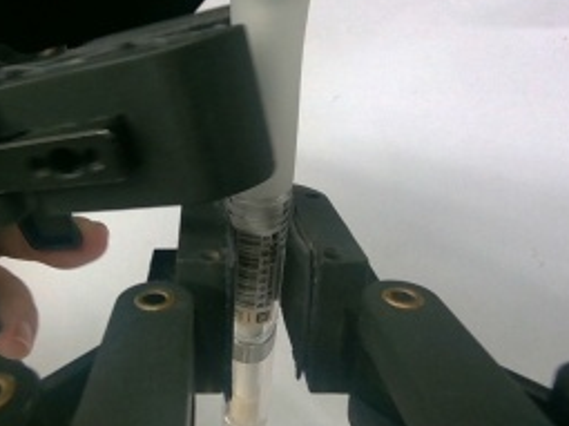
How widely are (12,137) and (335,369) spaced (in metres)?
0.076

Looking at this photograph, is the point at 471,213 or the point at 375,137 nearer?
the point at 471,213

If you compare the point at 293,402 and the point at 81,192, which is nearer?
the point at 81,192

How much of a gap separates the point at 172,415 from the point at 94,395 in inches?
0.45

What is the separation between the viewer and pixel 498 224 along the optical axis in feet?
0.618

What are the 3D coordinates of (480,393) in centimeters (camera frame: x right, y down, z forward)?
(2.6, 2.4, 7.0)

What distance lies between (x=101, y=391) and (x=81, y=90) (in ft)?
0.131

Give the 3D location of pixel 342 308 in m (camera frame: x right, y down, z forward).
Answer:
(0.011, 0.019, 0.099)

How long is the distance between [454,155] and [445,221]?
0.106 ft

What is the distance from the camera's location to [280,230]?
4.36 inches

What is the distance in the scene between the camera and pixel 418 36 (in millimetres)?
268

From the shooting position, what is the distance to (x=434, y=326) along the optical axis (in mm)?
84

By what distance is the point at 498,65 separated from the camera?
0.229m

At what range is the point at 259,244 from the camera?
0.110 metres

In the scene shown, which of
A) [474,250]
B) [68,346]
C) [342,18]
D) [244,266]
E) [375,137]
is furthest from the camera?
[342,18]

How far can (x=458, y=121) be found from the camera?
0.733 feet

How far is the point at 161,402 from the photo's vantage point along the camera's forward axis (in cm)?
6.3

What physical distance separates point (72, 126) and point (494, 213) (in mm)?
170

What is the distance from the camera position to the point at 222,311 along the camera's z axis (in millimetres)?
94

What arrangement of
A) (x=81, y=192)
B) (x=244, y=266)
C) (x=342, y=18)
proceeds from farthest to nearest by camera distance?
(x=342, y=18) > (x=244, y=266) > (x=81, y=192)

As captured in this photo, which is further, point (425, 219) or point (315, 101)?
point (315, 101)

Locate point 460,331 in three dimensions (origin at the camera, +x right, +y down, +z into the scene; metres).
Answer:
(0.027, 0.019, 0.083)

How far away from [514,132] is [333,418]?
0.427ft
